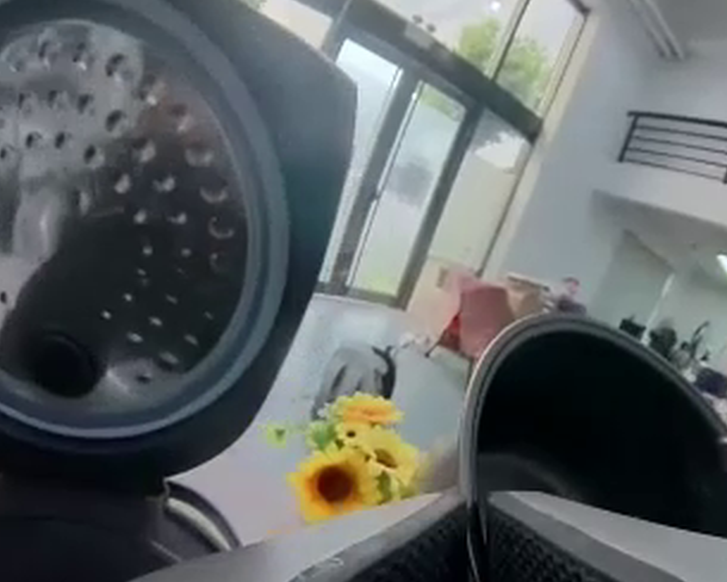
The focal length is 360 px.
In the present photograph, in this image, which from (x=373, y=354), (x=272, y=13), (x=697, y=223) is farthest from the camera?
(x=697, y=223)

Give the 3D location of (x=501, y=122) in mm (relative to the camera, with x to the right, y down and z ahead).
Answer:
(1459, -1939, 3682)

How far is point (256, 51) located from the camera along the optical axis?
0.465 ft

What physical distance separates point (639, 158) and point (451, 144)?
2.646m

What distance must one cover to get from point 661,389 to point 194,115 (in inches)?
9.89

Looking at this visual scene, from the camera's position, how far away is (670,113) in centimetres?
331.1

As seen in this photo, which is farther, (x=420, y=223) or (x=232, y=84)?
(x=420, y=223)

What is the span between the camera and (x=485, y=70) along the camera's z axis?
3372mm

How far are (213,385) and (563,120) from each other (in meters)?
4.632

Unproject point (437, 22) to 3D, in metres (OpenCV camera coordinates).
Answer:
(0.555, -2.590, 3.026)

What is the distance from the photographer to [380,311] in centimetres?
378.7

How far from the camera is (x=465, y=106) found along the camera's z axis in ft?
11.391

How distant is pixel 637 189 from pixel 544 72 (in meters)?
1.871

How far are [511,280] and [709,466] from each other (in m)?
3.065

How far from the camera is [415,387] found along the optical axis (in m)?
2.416

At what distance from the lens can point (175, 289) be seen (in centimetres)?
18.9

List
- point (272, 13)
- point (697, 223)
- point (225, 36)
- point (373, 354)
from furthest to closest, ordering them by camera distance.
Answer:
point (697, 223) > point (272, 13) > point (373, 354) > point (225, 36)

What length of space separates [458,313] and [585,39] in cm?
384.5

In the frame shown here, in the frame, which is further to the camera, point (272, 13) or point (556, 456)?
point (272, 13)

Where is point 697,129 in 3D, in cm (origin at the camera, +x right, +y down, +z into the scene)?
(386.7, -212.3, 299.3)

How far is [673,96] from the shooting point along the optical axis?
3.296 meters

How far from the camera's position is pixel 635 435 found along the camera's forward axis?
0.445 feet

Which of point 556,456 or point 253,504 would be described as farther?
point 253,504
